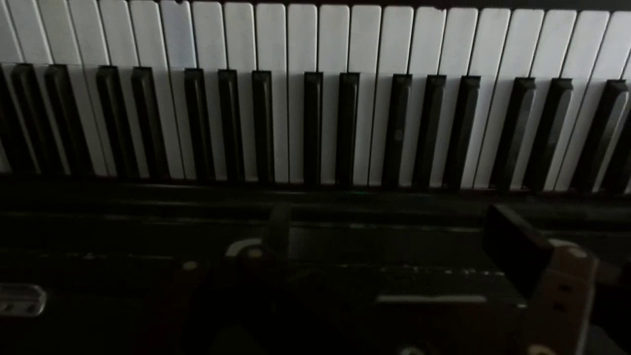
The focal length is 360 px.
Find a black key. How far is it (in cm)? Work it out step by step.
Position in the image: (559, 94)
Opposite edges: (531, 191), (563, 79)
Span in the image = √((563 − 531)² + (191 − 79)²) = 116 px
Actual span ≈ 9.4 cm
Depth = focal length × actual span ÷ span in the image = 360 × 9.4 ÷ 116 = 29.2 cm
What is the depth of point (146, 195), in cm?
31.5
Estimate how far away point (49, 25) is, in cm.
27.9
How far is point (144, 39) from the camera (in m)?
0.281
